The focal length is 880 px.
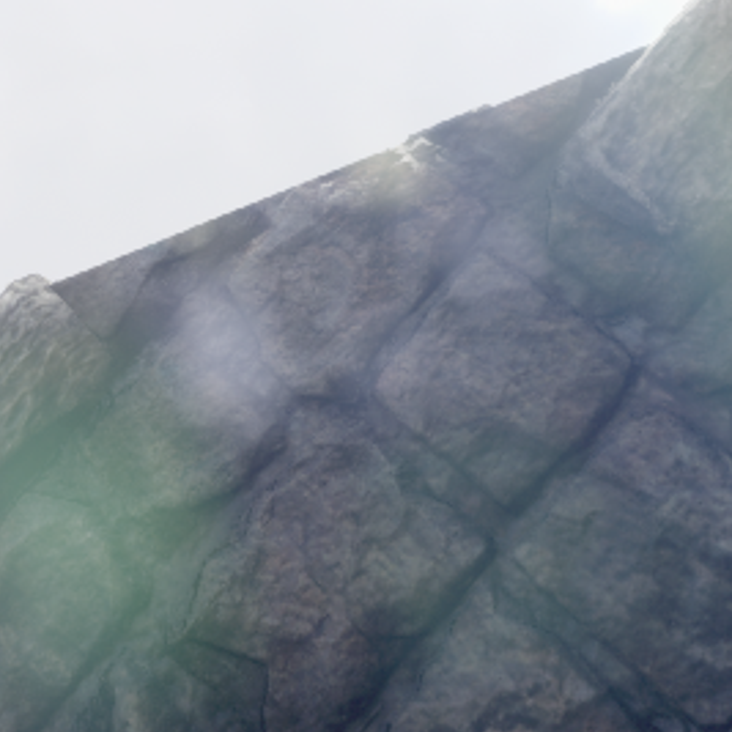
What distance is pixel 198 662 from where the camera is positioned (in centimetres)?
189

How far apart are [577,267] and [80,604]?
1315mm

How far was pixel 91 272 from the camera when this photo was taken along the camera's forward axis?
7.56 ft

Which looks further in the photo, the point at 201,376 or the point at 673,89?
the point at 201,376

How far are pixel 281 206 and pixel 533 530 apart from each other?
979 mm

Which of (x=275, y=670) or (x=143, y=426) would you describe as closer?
(x=275, y=670)

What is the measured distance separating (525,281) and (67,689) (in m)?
1.31

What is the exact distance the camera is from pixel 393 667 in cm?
177

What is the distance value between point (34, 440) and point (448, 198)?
1.15 metres

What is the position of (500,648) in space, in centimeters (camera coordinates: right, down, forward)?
(24, 50, 172)

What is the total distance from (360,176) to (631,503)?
97cm

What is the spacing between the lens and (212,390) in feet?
6.81

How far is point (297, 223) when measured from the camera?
215cm

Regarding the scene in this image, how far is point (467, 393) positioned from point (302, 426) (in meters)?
0.37

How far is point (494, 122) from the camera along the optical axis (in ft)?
6.77

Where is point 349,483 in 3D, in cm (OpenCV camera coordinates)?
(-4, 23, 191)

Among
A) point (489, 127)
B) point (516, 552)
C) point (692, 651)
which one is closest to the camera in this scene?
point (692, 651)

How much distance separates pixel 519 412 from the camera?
184cm

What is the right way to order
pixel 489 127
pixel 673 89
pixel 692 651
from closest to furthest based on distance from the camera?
pixel 692 651 → pixel 673 89 → pixel 489 127

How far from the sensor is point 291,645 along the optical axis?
1.84 m

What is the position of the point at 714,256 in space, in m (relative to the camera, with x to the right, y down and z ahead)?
(0.69, -0.23, 1.78)

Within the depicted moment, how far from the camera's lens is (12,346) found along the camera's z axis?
87.8 inches

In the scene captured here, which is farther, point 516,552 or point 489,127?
point 489,127
